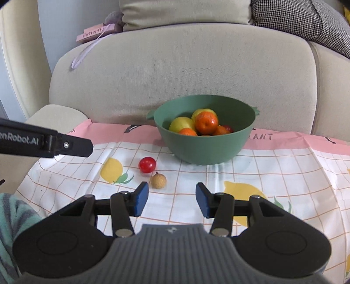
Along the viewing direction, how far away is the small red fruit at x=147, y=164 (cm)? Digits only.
29

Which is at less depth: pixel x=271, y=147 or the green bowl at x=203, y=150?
green bowl at x=203, y=150

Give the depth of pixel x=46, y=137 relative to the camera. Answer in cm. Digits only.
8

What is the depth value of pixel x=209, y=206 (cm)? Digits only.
9

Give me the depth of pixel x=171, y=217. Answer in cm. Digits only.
23

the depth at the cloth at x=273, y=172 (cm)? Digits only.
26

